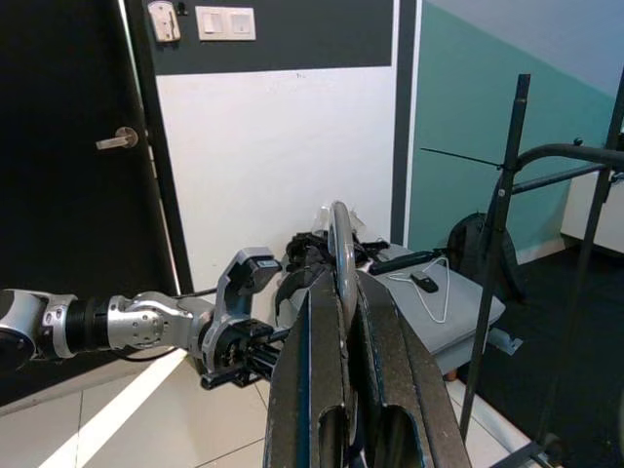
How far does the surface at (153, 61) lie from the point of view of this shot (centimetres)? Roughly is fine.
Roughly 106 cm.
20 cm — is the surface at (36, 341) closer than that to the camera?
No.
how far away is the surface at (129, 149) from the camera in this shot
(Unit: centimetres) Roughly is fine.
Roughly 119 cm.
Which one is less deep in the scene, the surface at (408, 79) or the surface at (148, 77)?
The surface at (148, 77).
